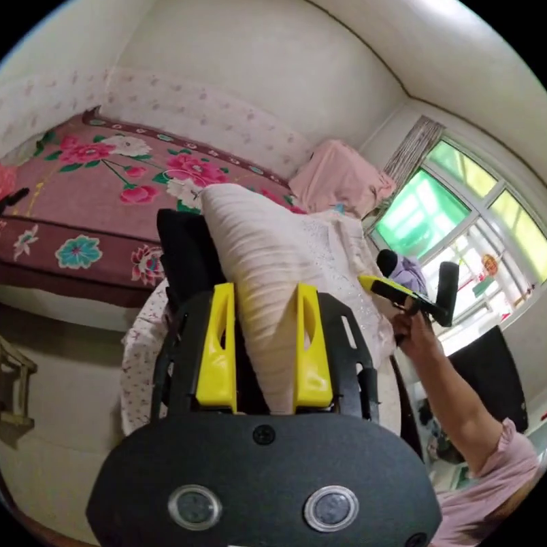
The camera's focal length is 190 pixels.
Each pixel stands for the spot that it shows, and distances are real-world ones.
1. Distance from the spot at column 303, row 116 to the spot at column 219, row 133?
0.89 m
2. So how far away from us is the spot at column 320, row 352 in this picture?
0.08 m
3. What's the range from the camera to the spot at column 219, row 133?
1.64 m
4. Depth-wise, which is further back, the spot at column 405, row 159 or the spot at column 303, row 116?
The spot at column 303, row 116
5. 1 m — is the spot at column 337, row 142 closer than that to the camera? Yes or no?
No
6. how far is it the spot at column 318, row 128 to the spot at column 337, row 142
0.29 m
